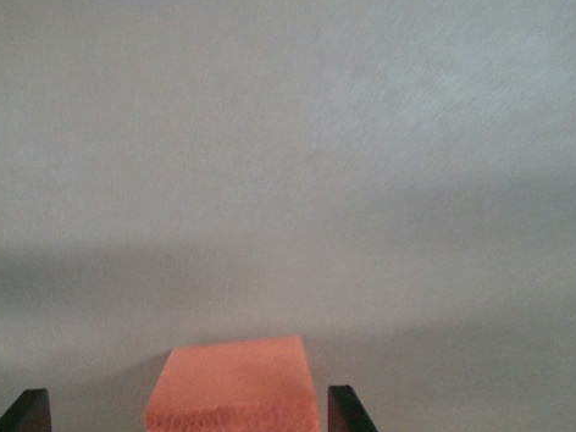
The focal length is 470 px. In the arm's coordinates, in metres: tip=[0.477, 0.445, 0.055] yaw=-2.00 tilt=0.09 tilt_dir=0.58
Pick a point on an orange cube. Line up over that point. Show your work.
Orange cube: at (233, 426)
Spot straight below the gripper: (192, 385)
Error right in the image ≈ 0.015 m
Error up in the image ≈ -0.009 m
Image right, in the arm's axes = (cos(yaw), sin(yaw)) = (cos(-2.00), sin(-2.00)) = (-0.416, -0.909)
Image up, in the arm's axes = (-sin(yaw), cos(yaw)) = (0.909, -0.416)
Move = error right × image right + error up × image up = 0.015 × (-0.416, -0.909) + (-0.009) × (0.909, -0.416) = (-0.014, -0.010) m
New position = tip + move = (0.477, 0.445) + (-0.014, -0.010) = (0.463, 0.435) m
Length of the move = √((-0.014)² + (-0.010)²) = 0.017 m
Lined up to begin with (within 0.02 m)? 0.017 < 0.02, so yes
